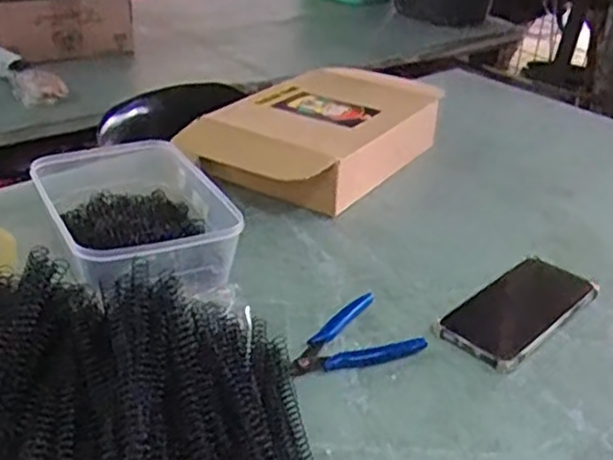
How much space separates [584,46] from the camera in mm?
2500

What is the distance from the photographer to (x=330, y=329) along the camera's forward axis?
647 mm

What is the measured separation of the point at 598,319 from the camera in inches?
26.88

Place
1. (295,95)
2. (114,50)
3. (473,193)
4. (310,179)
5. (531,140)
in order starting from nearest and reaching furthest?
(310,179)
(473,193)
(295,95)
(531,140)
(114,50)

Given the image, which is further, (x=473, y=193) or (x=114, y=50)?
(x=114, y=50)

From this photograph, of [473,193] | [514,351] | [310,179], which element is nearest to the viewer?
[514,351]

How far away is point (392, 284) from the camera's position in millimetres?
723

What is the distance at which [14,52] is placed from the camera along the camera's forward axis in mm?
1705

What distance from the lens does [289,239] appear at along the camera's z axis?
0.787m

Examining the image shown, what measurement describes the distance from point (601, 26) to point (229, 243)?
6.960 ft

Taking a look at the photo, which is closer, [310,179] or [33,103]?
[310,179]

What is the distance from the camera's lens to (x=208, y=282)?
0.685 meters

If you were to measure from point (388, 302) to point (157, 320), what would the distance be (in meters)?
0.258

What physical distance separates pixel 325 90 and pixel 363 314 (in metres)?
0.454

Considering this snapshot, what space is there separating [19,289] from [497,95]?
3.404 ft

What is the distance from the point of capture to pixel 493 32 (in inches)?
100.67

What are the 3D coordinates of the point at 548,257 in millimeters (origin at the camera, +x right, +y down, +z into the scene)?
(265, 30, 771)

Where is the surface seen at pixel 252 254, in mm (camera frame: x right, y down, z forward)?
(-57, 26, 756)

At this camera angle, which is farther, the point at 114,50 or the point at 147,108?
the point at 114,50

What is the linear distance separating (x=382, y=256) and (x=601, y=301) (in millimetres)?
226

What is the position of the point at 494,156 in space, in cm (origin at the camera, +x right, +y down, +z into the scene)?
(27.7, -10.9, 103.9)

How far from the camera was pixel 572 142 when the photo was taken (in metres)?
1.114

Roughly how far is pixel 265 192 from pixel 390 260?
0.189 meters
